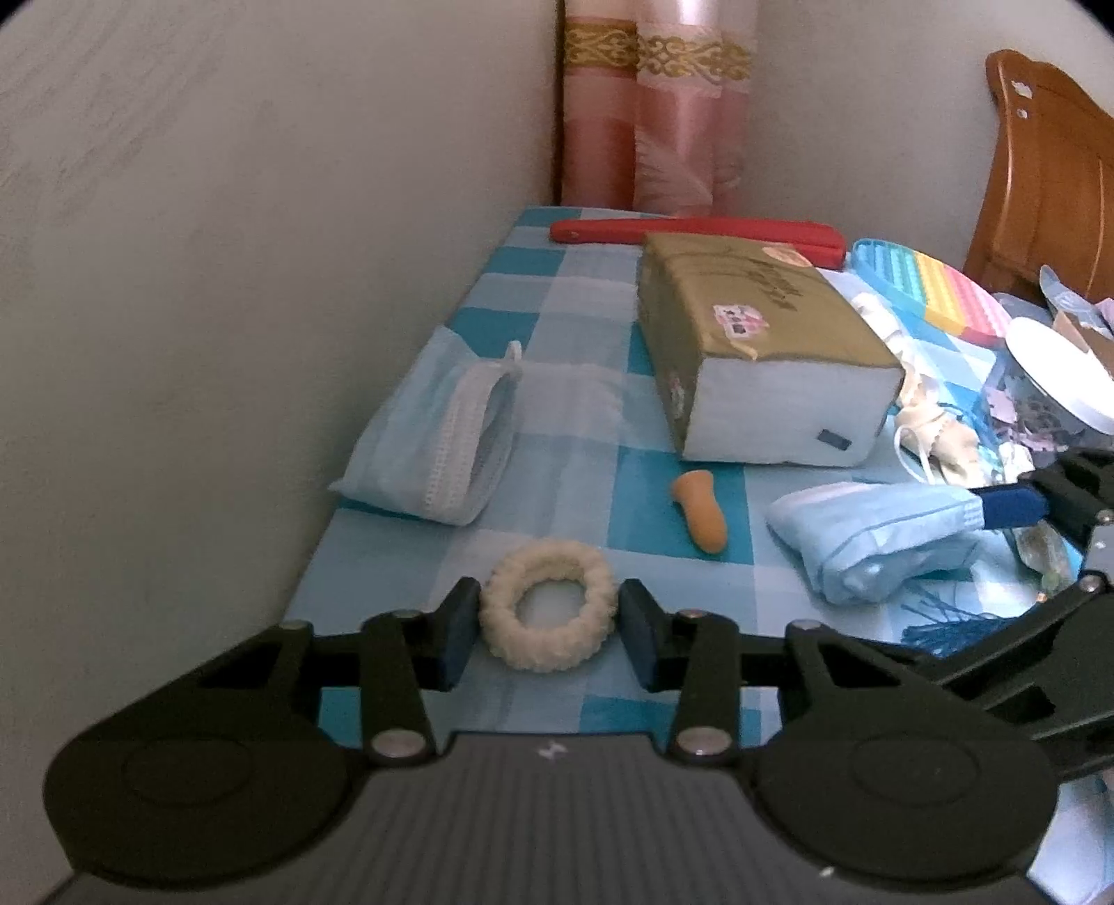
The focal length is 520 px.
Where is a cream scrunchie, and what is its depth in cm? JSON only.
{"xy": [566, 645], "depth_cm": 13.9}
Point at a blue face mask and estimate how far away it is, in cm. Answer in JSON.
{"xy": [864, 539], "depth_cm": 14.5}
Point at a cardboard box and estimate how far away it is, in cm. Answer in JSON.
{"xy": [767, 369], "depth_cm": 17.5}
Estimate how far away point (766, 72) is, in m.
0.77
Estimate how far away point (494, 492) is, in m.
0.20
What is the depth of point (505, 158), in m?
0.36
